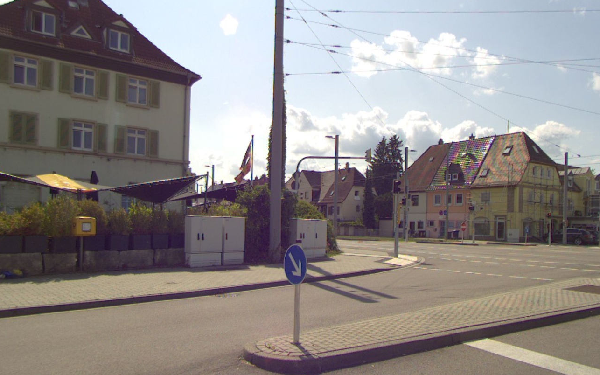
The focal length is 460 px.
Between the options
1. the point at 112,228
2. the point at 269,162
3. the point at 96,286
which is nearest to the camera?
the point at 96,286

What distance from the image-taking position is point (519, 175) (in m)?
53.7

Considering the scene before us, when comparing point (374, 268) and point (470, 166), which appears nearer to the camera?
point (374, 268)

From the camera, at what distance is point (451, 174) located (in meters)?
60.6

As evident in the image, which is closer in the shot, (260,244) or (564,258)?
(260,244)

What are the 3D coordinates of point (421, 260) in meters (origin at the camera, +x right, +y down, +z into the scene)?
(4.42, 2.59, 17.03)

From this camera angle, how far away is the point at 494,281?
10.8 metres

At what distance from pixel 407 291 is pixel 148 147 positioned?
73.9 ft

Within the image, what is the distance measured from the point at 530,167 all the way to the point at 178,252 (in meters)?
51.8

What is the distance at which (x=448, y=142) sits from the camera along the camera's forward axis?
65718 millimetres

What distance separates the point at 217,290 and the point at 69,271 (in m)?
4.25

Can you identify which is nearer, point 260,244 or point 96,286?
point 96,286

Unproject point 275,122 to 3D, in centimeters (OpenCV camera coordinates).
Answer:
(-85, -214, 1592)

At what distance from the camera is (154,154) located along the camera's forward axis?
28.5 meters

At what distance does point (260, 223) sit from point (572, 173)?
2275 inches

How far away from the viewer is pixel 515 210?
52853 millimetres

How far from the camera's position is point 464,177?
5875cm

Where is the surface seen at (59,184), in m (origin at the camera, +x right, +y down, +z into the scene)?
(-7.16, -0.10, 13.29)

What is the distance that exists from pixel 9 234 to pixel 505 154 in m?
56.0

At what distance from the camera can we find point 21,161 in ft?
79.3

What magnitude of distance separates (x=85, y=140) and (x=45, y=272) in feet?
58.2

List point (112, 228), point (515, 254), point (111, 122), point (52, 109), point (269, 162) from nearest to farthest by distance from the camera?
point (112, 228) < point (269, 162) < point (515, 254) < point (52, 109) < point (111, 122)

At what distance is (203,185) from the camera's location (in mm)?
14927
